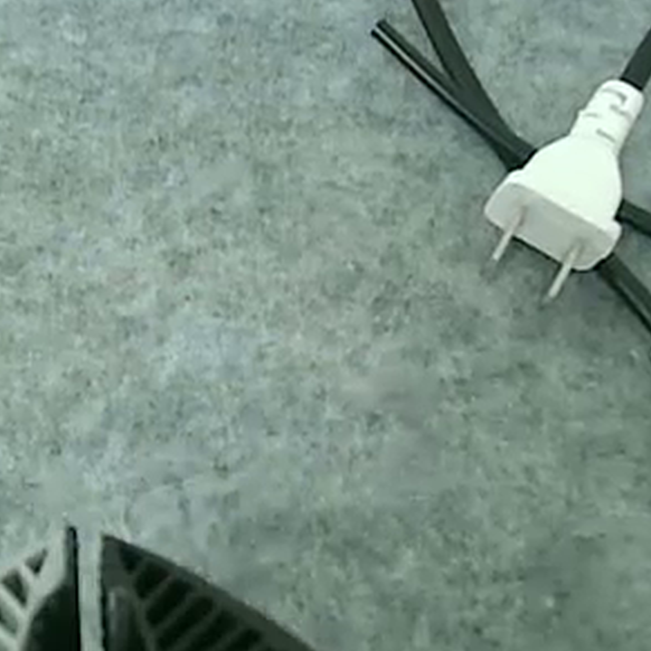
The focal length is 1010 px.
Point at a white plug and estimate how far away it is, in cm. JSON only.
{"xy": [560, 197], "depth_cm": 19.2}
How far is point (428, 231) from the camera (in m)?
0.212
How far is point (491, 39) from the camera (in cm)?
23.2
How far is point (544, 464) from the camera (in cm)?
19.1
